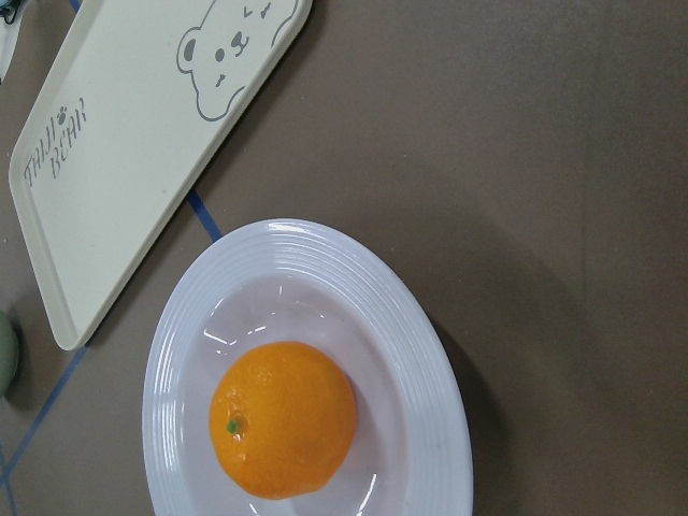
Find which of the spot at (x=188, y=416) and the spot at (x=232, y=376) lies farther from the camera.
the spot at (x=188, y=416)
depth of the spot at (x=199, y=421) relative to the spot at (x=581, y=206), how much more
Report lengths in cm.
8.4 cm
Could you estimate how far the spot at (x=471, y=67) is from the camera? Report lengths in cm.
22.2 cm
What's the z-distance of the spot at (x=75, y=325) from the camera? Report lengths in cm.
40.0 cm
Is the spot at (x=384, y=87) nearer than 50 cm to the camera or not? Answer yes or no.
yes
How far apart, point to point, are the spot at (x=232, y=376) and the spot at (x=384, y=87)? Report lengths in cm.
15.7 cm
